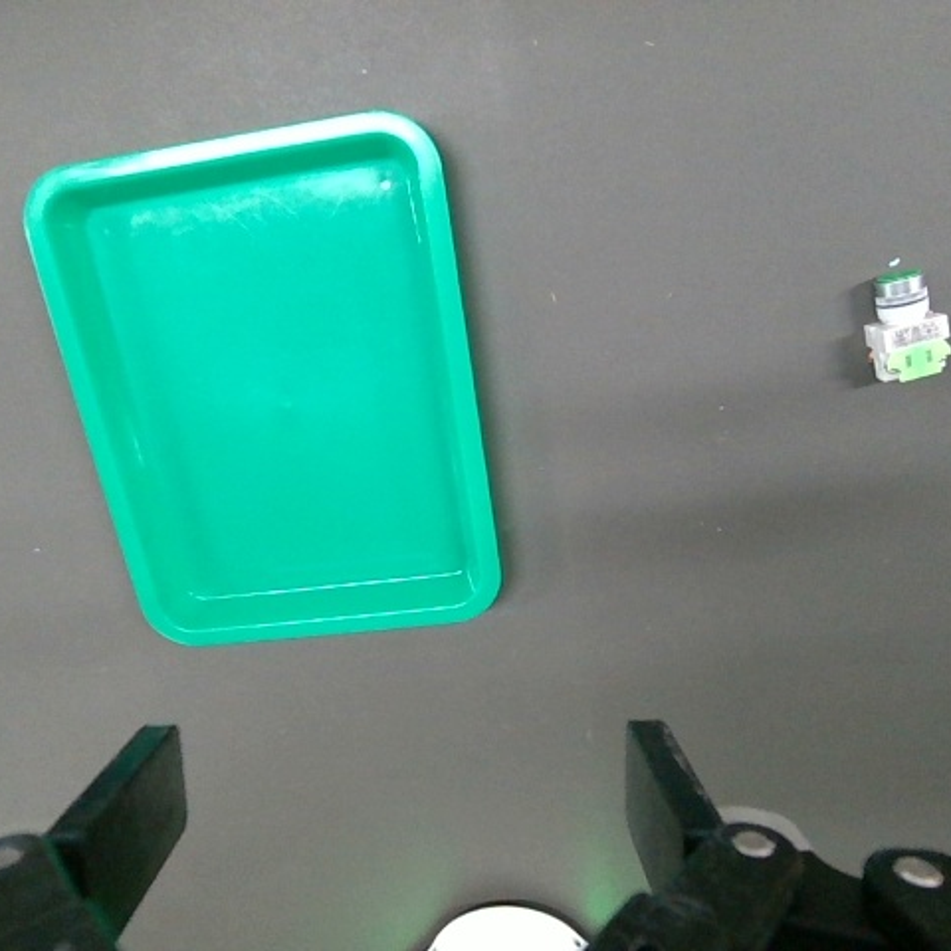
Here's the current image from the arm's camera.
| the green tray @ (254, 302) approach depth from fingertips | 35.6 centimeters |
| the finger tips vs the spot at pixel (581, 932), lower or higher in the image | higher |
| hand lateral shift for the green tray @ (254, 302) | 12.3 centimeters left |
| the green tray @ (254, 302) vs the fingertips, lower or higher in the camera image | higher |
